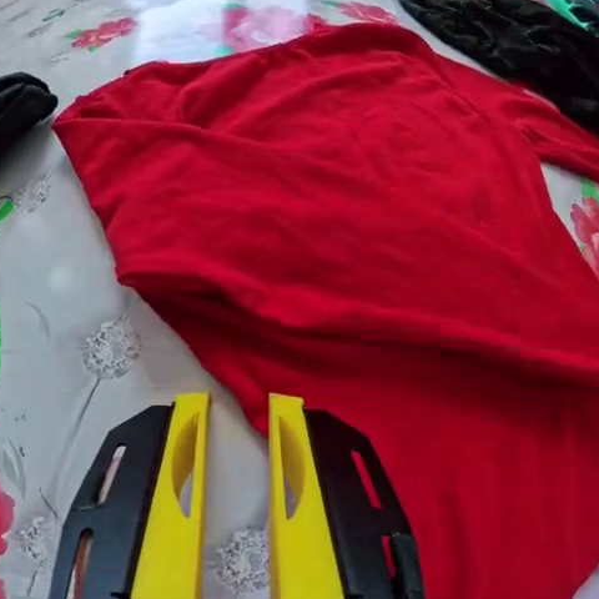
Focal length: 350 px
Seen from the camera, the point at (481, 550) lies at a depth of 5.9 inches.
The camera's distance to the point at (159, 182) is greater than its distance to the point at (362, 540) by 5.1 inches.
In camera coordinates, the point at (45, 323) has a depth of 6.7 inches.
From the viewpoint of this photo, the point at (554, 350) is 7.9 inches away.
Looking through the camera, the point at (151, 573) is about 2.0 inches away.
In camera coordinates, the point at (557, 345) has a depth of 8.2 inches.
